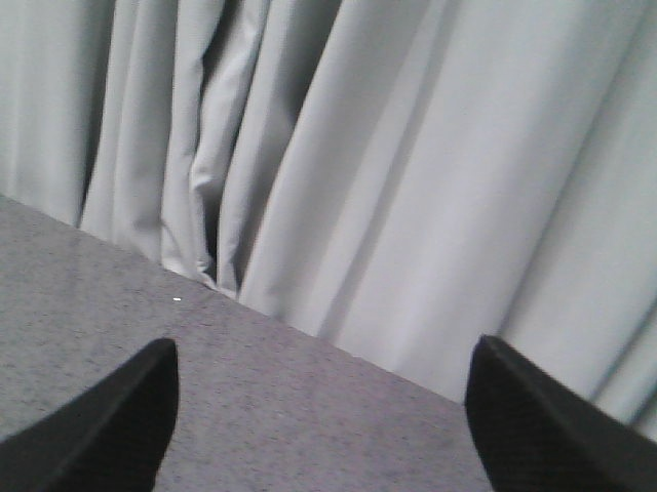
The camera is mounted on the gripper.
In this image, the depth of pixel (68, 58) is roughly 56.1 centimetres.
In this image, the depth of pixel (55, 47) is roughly 55.6 centimetres.
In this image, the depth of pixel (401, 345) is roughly 56.4 centimetres.
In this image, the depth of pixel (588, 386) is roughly 51.8 centimetres.
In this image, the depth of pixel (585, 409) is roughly 8.2 centimetres.
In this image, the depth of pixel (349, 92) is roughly 49.3 centimetres.
